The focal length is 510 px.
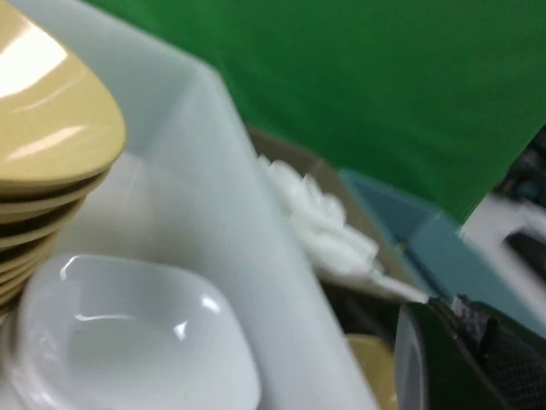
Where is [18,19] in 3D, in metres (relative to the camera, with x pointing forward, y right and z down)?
(0.310, -0.155, -0.113)

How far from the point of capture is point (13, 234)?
0.698 feet

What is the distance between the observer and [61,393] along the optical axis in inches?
8.50

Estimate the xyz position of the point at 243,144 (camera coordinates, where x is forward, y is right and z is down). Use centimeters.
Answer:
(44.8, -2.6, -5.3)

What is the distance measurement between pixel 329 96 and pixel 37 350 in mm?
576

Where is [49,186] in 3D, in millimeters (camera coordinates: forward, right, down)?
(215, -95, -8)

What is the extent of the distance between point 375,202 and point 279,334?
536 mm

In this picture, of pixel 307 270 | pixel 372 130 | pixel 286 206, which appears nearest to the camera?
pixel 307 270

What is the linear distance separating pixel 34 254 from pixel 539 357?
0.216 m

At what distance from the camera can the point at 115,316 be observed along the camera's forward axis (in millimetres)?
285

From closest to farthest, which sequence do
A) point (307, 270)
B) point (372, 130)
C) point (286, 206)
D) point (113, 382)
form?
point (113, 382), point (307, 270), point (286, 206), point (372, 130)

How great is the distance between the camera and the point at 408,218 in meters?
0.849

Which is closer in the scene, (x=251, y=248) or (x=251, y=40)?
(x=251, y=248)

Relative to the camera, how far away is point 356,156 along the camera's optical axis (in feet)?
2.624

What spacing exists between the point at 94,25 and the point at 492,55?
54.9cm

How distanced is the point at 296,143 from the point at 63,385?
0.573 meters

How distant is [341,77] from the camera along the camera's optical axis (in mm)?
715

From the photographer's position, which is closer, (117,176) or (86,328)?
(86,328)

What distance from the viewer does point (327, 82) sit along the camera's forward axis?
71.5cm

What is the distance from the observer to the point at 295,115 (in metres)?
0.730

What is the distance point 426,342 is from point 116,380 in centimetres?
19.6

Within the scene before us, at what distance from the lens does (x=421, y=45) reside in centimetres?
72.0

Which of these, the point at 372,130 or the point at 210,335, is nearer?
the point at 210,335
